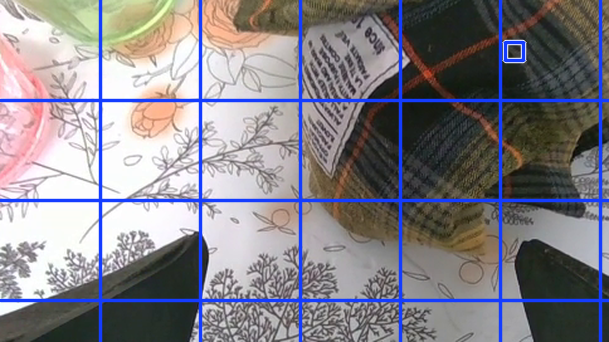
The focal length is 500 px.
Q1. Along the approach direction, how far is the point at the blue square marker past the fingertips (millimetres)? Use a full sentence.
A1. The fingertips would draw even with the point at the blue square marker after a forward move of 28 millimeters.

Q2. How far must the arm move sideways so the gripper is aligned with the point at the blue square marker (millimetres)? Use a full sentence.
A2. For the fingers to line up with the point at the blue square marker, the hand should shift 40 millimeters right.

